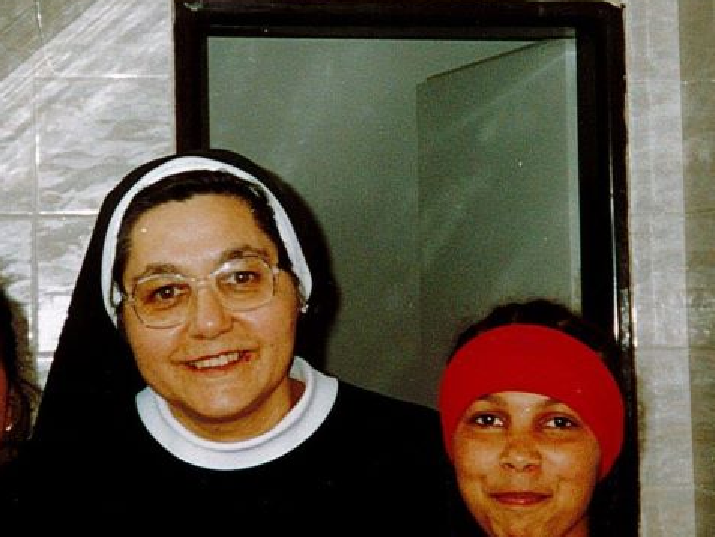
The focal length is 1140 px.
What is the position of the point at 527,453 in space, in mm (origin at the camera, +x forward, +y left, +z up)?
(1217, -182, -197)

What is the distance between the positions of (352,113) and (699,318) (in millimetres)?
1500

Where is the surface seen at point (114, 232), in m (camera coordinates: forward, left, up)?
(1.40, 0.30, 0.04)

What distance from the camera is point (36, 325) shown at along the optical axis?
2.05 meters

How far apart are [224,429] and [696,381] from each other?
1.07 m

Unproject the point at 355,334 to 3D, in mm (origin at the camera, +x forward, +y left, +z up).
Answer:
(3288, 7, -191)

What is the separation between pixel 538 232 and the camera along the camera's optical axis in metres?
2.40

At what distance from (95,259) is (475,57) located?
79.0 inches

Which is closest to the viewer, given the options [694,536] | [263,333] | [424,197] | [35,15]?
[263,333]

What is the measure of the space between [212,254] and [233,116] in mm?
1986

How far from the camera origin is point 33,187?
6.71 ft

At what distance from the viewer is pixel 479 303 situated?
2675 millimetres

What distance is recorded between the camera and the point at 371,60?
331 centimetres

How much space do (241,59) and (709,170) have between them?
1609 millimetres

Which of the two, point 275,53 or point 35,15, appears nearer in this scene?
point 35,15

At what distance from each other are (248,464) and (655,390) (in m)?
1.02

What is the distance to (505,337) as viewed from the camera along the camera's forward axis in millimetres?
1266

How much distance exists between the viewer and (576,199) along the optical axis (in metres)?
2.27

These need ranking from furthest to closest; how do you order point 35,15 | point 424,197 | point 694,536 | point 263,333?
point 424,197, point 694,536, point 35,15, point 263,333

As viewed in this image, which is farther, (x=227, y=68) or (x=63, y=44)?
(x=227, y=68)

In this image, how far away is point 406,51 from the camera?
3317 mm

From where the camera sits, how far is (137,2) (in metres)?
2.06

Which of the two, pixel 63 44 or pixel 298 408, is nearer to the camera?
pixel 298 408
